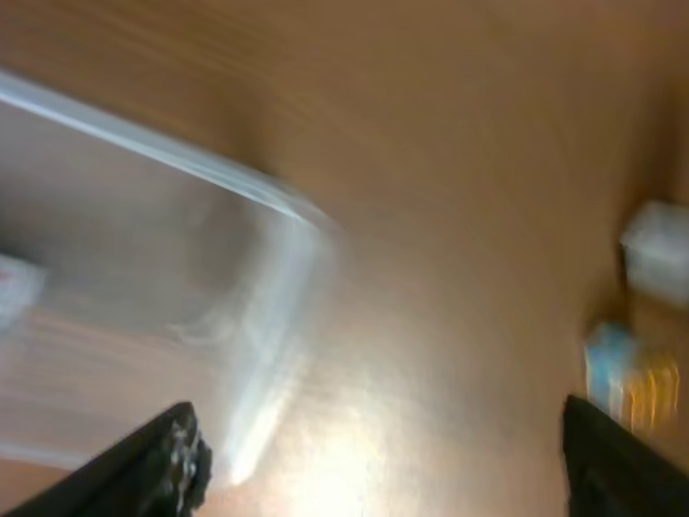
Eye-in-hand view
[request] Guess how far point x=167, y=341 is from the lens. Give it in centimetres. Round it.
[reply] 28 centimetres or so.
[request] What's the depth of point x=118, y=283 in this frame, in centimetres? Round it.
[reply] Estimated at 27 centimetres.
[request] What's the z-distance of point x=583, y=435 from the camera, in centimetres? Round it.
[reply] Close to 8 centimetres.
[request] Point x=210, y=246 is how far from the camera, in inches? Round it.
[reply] That's 11 inches.
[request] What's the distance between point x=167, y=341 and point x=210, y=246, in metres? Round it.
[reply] It comes to 0.06 metres.
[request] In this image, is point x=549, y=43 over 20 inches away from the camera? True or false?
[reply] false
